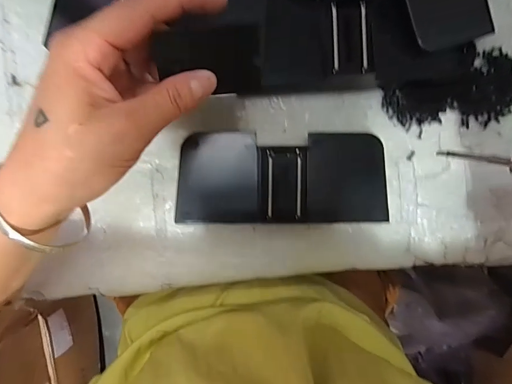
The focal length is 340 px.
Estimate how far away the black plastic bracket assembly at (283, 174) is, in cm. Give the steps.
Edge pixels: (177, 178), (385, 178)
Real size ~ 16.5 cm
Apparent size = 385 - 177 = 208 px
Depth = focal length * real size / apparent size = 340 * 16.5 / 208 = 27.0 cm
